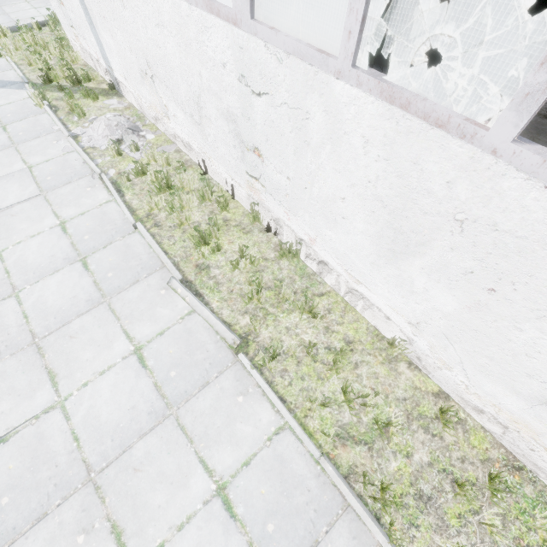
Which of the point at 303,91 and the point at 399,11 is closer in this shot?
the point at 303,91

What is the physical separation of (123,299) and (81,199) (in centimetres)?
255

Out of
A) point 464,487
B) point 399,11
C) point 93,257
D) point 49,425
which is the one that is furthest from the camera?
point 399,11

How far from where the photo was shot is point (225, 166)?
16.1 feet

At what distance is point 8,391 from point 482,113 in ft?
36.0

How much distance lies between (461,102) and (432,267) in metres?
7.34

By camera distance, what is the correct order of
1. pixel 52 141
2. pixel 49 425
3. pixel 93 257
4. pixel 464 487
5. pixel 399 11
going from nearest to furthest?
pixel 464 487, pixel 49 425, pixel 93 257, pixel 52 141, pixel 399 11

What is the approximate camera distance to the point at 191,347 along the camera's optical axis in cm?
380

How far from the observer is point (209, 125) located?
14.8 feet

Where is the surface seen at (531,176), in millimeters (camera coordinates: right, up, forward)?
(1605, 604, 1703)

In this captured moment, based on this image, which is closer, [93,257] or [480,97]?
[93,257]

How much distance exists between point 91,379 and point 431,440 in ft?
14.1

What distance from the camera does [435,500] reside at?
9.77 ft

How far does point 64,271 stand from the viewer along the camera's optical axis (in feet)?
14.5

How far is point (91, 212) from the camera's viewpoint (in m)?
5.10

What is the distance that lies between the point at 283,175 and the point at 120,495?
4190 mm

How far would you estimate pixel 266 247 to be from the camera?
475 centimetres

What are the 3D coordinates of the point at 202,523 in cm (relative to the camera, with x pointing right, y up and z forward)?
(-73, -260, 284)

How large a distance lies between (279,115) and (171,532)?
4601 millimetres

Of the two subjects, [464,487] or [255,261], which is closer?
[464,487]

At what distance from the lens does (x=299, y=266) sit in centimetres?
455

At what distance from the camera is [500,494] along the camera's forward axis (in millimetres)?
2842

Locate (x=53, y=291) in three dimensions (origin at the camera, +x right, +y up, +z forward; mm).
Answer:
(-3392, -283, 4215)
